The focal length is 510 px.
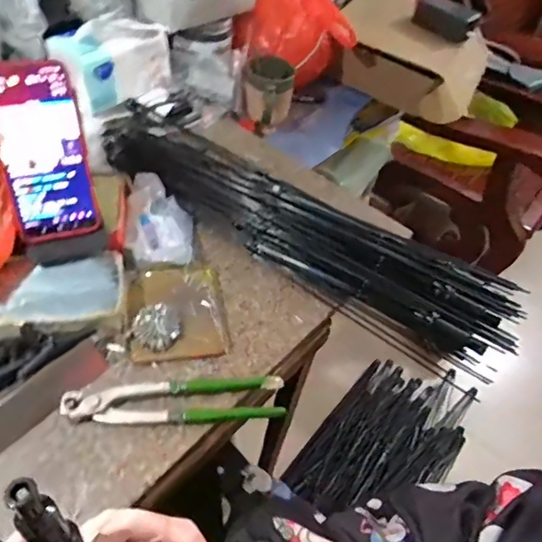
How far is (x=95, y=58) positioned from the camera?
2.201ft

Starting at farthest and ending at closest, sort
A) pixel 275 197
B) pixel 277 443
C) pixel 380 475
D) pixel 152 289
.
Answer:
pixel 380 475 → pixel 277 443 → pixel 275 197 → pixel 152 289

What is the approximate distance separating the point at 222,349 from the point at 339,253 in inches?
6.95

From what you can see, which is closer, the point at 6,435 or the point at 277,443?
the point at 6,435

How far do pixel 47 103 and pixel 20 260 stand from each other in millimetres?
154

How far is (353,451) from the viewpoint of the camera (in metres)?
1.23

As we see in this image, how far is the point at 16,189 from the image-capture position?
486 mm

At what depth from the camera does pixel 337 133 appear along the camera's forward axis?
104.1 cm

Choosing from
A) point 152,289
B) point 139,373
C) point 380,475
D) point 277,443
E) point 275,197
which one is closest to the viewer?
point 139,373

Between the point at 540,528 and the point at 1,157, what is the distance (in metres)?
0.52

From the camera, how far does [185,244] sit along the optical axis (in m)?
0.58

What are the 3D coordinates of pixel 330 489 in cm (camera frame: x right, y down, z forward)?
(13.8, 51.2, 118.5)

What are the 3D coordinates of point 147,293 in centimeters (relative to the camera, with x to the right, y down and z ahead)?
(-13.7, 2.5, 56.1)

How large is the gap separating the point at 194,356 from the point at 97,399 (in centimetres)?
10.4

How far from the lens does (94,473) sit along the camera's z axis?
426 millimetres

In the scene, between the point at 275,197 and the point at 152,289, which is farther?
the point at 275,197

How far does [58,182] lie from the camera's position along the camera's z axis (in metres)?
0.50

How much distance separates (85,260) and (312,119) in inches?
25.49

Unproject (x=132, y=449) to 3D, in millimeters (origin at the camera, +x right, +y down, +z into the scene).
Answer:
(-122, 158, 445)

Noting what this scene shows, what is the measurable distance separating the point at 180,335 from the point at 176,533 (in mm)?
247

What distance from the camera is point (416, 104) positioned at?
1.03 meters

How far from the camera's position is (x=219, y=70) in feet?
2.66

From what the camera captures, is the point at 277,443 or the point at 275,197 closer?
the point at 275,197
